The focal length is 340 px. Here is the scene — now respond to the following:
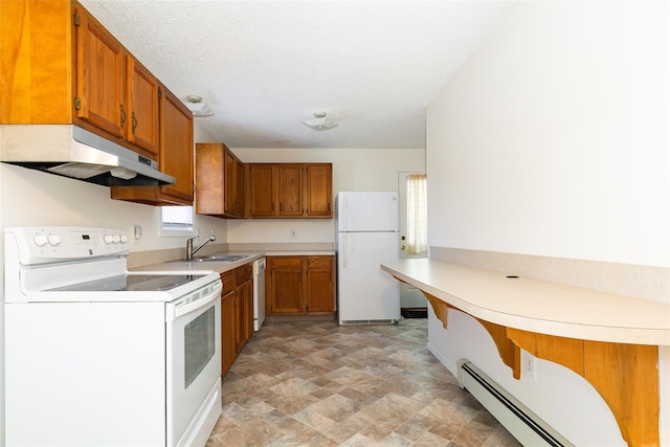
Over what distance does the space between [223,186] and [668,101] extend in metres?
3.36

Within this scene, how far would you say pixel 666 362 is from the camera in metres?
1.04

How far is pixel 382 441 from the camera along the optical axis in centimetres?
191

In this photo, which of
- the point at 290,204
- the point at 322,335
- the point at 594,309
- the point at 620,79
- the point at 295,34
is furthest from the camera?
the point at 290,204

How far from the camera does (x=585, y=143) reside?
1.40 meters

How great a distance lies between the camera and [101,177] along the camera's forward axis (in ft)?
6.40

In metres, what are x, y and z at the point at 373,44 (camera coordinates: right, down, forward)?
(0.25, -1.17, 2.24)

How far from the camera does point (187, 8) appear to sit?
189 cm

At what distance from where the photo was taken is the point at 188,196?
8.88 ft

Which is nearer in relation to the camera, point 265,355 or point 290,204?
point 265,355

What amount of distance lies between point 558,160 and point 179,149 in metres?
2.40

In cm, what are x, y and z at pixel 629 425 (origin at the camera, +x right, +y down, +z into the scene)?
(93, 64, 108)

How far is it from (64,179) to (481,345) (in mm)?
2686

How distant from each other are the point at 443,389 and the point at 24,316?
249 centimetres

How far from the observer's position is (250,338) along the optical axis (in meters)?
3.78

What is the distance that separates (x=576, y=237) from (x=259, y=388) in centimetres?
228

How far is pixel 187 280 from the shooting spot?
1.86 meters

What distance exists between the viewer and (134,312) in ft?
4.74

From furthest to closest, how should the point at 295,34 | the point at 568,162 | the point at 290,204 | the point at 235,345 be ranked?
1. the point at 290,204
2. the point at 235,345
3. the point at 295,34
4. the point at 568,162

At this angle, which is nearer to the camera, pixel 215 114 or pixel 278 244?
pixel 215 114

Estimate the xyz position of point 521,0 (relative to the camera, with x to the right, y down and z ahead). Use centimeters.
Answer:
(99, -118, 181)

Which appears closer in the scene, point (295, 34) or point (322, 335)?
point (295, 34)

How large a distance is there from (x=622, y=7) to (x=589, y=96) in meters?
0.30
